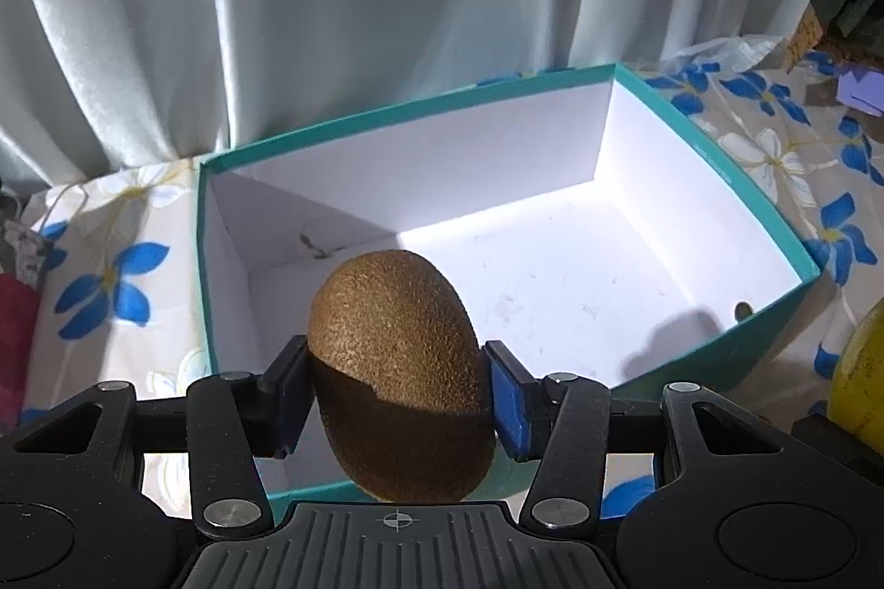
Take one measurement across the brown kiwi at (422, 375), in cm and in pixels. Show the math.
Physical size ≈ 4.0 cm
Edge pixels: (315, 393), (484, 366)
Size in the image = √((484 - 315)² + (393 - 366)²) = 171 px
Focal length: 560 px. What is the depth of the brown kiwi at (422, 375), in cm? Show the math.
Distance from the camera = focal length · physical size / size in the image = 560 · 4.0 / 171 = 13.1 cm
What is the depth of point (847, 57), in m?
0.367
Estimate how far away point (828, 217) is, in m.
0.373
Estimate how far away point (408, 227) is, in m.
0.403
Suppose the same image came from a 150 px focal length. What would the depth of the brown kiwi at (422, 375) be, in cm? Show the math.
Distance from the camera = focal length · physical size / size in the image = 150 · 4.0 / 171 = 3.5 cm
